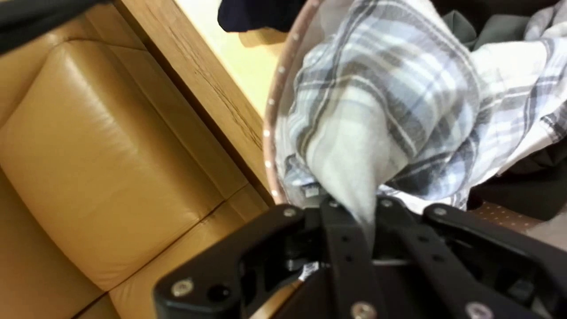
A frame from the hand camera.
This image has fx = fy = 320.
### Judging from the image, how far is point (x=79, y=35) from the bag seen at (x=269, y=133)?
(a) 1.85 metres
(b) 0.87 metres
b

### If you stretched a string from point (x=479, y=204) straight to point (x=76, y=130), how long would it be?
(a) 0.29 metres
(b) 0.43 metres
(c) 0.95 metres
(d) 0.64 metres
c

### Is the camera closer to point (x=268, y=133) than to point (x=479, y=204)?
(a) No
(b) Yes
b

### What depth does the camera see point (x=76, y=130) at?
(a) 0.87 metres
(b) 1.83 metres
a

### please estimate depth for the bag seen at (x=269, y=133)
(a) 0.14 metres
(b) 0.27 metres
b

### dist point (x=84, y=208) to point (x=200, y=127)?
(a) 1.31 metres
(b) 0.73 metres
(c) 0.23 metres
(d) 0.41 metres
d

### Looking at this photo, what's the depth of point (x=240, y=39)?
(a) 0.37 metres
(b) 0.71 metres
b

